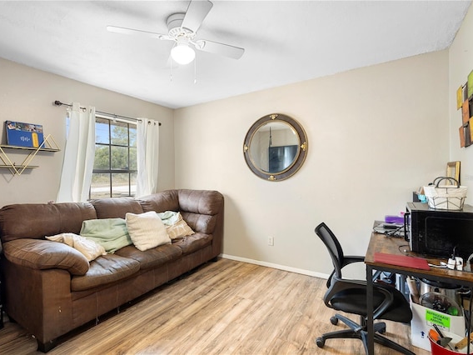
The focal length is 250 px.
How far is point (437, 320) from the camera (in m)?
1.604
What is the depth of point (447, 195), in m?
1.480
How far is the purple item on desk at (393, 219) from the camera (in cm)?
233.4
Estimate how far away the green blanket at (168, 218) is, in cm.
341.5
